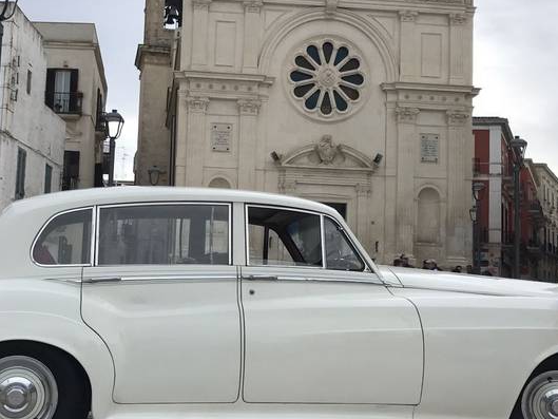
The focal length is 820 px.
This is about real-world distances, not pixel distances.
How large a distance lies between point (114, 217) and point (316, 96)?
30.1 meters

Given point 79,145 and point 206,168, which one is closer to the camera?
point 206,168

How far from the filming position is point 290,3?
3395 centimetres

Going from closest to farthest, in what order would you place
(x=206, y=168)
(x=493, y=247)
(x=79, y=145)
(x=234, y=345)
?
(x=234, y=345), (x=206, y=168), (x=79, y=145), (x=493, y=247)

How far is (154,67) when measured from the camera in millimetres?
45737

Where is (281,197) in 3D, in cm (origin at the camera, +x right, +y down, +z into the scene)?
(1, -7, 494)

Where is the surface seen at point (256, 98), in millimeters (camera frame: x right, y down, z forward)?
(-912, -4491, 33281)

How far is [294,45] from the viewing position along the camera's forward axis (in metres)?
34.1

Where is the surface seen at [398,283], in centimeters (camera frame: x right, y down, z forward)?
(70, 43, 488)

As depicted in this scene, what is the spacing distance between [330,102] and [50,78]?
14557 millimetres

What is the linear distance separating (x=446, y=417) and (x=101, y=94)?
44.3m

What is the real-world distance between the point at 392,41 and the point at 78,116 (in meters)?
15.7

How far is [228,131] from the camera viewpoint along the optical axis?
3303 cm

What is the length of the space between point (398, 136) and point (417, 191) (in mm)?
2371

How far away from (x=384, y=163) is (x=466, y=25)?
6.71 m

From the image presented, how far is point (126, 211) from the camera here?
4.71 meters

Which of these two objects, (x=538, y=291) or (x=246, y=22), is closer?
(x=538, y=291)

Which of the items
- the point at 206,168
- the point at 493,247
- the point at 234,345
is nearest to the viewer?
the point at 234,345

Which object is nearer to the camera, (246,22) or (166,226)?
(166,226)

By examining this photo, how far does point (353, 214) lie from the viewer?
108 feet

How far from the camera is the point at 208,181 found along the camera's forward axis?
32391 millimetres

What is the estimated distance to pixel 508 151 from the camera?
63211 mm

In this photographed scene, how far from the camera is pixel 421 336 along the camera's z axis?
4.69 metres
